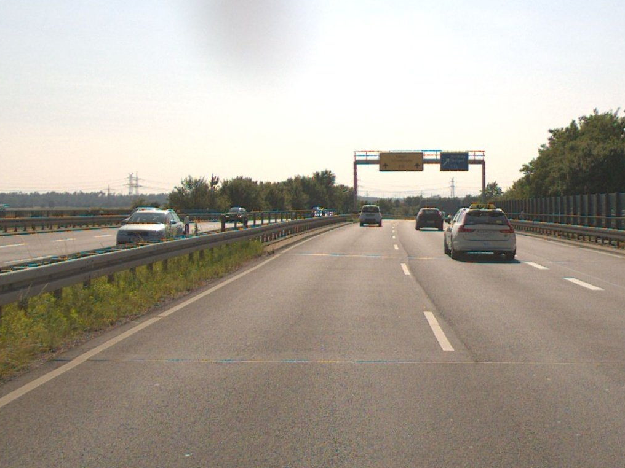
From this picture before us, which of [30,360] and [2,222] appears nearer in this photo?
[30,360]

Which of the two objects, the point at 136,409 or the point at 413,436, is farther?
the point at 136,409

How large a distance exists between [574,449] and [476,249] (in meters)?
21.2

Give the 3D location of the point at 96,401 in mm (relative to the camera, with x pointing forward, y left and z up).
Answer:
(8006, 1662, -1239)

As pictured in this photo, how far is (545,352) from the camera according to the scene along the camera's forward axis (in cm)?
1039

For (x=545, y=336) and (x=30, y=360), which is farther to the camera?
(x=545, y=336)

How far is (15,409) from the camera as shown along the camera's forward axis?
301 inches

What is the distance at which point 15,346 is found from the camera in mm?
9609

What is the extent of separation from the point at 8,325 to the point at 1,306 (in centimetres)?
64

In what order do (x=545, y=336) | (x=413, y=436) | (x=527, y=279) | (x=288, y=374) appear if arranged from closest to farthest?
(x=413, y=436)
(x=288, y=374)
(x=545, y=336)
(x=527, y=279)

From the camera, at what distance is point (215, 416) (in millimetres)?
7429

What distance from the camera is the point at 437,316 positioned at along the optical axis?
13.8 m

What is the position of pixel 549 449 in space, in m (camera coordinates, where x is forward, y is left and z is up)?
(6.24, -1.51, -1.31)

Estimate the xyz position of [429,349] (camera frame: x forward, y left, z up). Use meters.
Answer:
(10.62, -1.26, -1.18)

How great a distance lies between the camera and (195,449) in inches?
250

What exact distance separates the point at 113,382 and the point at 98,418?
1487mm

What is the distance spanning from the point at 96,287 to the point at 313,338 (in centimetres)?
376

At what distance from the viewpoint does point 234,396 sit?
8.08 m

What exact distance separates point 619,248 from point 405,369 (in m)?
27.7

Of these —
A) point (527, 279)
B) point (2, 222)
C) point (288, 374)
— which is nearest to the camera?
point (288, 374)

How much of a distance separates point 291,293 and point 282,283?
2206mm

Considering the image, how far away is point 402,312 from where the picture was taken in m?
14.4

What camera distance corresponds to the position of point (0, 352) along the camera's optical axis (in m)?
9.28
